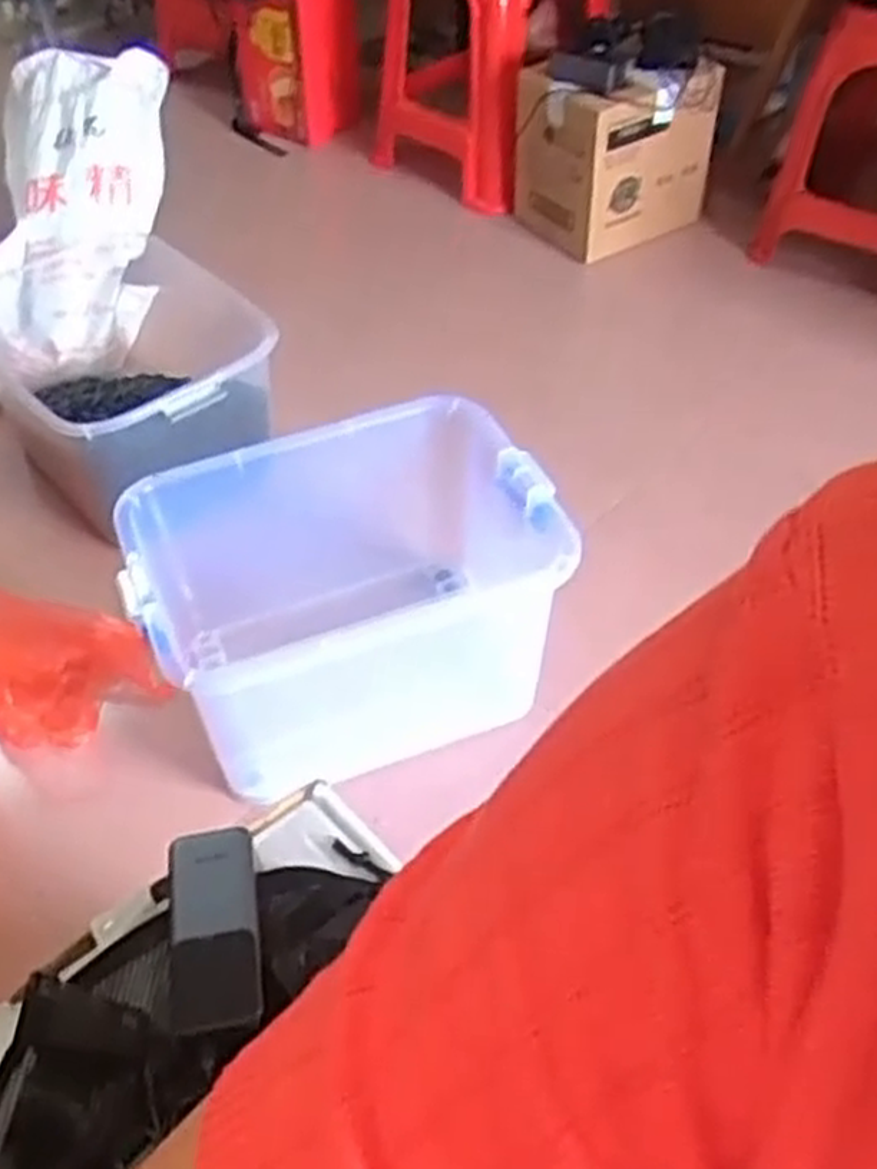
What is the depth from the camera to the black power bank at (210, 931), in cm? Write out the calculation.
Edges: (215, 829), (218, 1031)
Physical size across the line of sight ≈ 12.1 cm
Size in the image = √((218 − 215)² + (1031 − 829)²) = 202 px
Focal length ≈ 1090 px
Depth = focal length × physical size ÷ size in the image = 1090 × 12.1 ÷ 202 = 65.3 cm
